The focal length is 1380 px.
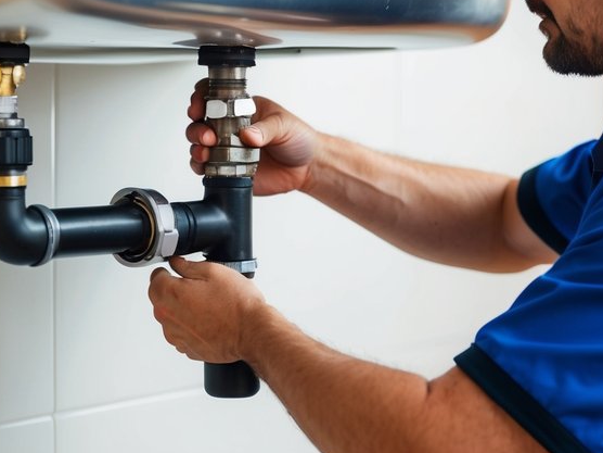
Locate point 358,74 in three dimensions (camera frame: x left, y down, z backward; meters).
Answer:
(-0.06, -0.15, -1.38)

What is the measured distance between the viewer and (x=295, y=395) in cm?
88

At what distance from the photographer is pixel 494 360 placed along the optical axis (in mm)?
790

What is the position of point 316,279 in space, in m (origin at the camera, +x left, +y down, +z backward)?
(-0.01, 0.05, -1.38)

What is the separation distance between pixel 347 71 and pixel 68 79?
323 millimetres

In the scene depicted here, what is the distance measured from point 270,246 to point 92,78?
0.85ft

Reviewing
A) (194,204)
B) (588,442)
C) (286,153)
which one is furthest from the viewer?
(286,153)

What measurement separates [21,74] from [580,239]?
15.0 inches

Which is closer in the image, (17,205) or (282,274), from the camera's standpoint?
(17,205)

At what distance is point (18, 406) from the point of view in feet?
3.78

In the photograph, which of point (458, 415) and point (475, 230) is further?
point (475, 230)

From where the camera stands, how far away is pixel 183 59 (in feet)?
3.98

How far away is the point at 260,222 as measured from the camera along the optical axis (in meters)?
1.33

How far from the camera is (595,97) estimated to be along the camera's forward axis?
1.65m

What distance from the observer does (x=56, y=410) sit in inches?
46.4

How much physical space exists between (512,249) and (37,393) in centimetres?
46

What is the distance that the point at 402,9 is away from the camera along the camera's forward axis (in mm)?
909

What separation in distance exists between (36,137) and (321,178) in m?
0.25

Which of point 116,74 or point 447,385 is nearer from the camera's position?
point 447,385

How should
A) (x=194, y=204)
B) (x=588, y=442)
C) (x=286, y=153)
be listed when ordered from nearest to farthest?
(x=588, y=442) → (x=194, y=204) → (x=286, y=153)

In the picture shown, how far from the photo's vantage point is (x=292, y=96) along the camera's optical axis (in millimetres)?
1330

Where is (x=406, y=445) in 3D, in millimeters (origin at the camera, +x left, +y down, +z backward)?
(-61, 128, -809)

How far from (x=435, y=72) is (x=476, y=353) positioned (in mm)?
704
